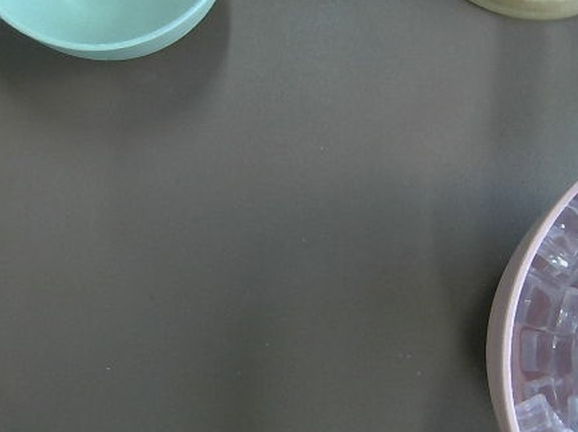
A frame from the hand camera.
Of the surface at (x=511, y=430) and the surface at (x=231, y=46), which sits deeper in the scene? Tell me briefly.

Probably the surface at (x=231, y=46).

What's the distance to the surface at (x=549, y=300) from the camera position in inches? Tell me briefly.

11.6 inches, roughly.

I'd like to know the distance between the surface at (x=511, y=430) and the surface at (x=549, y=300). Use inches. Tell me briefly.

Looks like 3.4 inches.

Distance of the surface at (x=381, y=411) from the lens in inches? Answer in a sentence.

That's 12.7 inches.

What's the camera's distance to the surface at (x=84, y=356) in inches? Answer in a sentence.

I'd say 12.6 inches.

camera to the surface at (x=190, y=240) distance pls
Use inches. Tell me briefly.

Around 13.0 inches.

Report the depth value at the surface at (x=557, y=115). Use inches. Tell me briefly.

About 13.6 inches from the camera.

